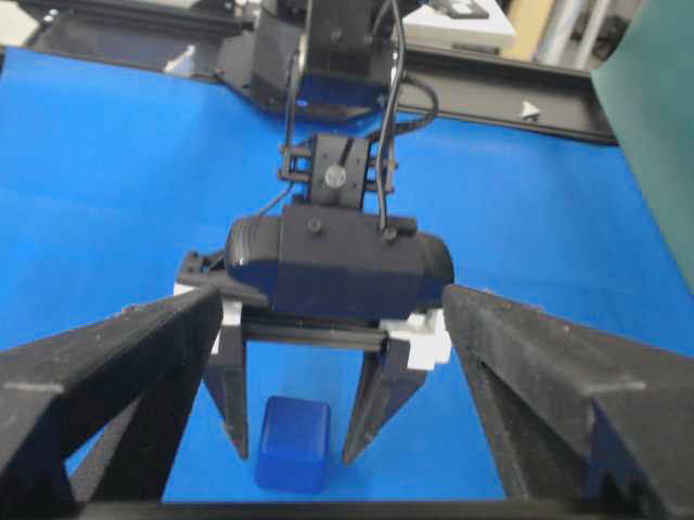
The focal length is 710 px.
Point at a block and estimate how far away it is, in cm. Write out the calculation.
Position in the image: (292, 442)
Opposite edges: (287, 491), (300, 398)
Span in the image = √((300 − 287)² + (491 − 398)²) = 94 px
Physical span ≈ 5.3 cm
Distance from the camera = focal length × physical span / span in the image = 710 × 5.3 / 94 = 40.0 cm
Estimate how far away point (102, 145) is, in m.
0.62
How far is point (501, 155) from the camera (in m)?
0.73
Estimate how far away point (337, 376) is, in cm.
48.1
